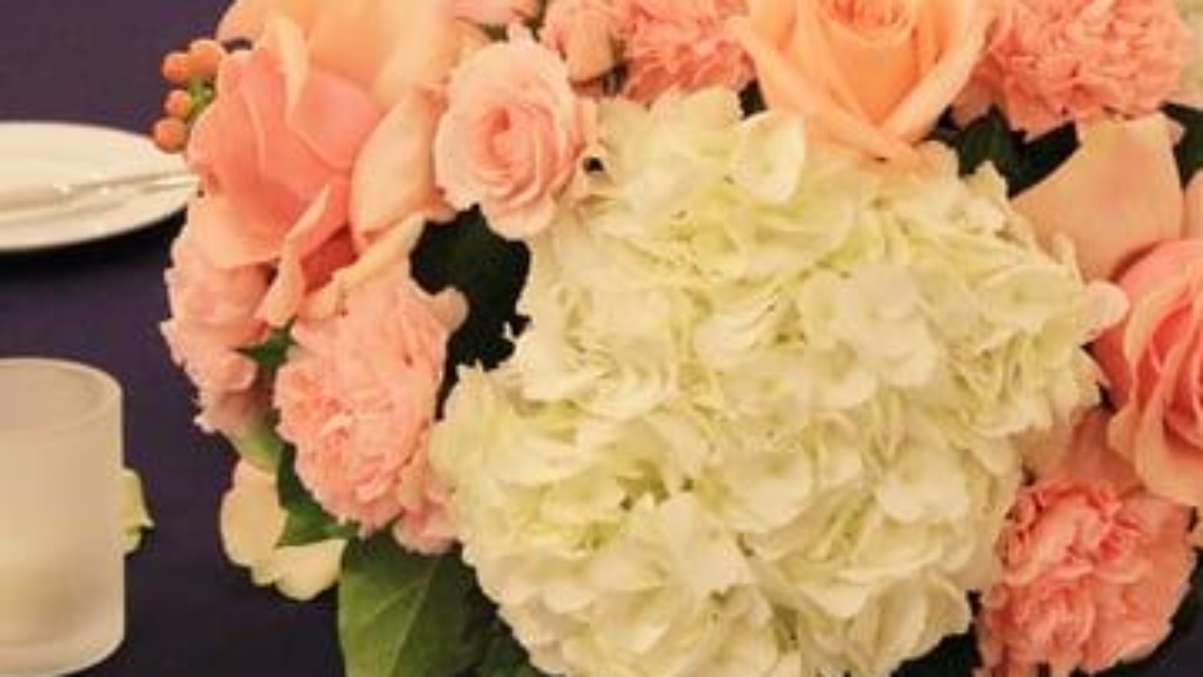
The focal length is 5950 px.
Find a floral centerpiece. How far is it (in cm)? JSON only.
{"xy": [799, 253], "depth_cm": 135.7}
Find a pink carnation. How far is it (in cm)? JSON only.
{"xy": [1084, 571], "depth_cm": 139.4}
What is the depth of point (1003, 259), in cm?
137.1
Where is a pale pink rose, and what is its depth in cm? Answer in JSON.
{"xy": [370, 31], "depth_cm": 143.4}
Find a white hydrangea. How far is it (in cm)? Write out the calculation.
Location: (762, 420)
Opposite edges: (547, 668), (983, 172)
Size in the image = sqrt((983 - 547)^2 + (668 - 172)^2) = 660 px
True size ≈ 15.2 cm
Distance = focal length * true size / size in the image = 5950 * 15.2 / 660 = 137.0 cm
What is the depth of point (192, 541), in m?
1.62
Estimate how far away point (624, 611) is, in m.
1.37
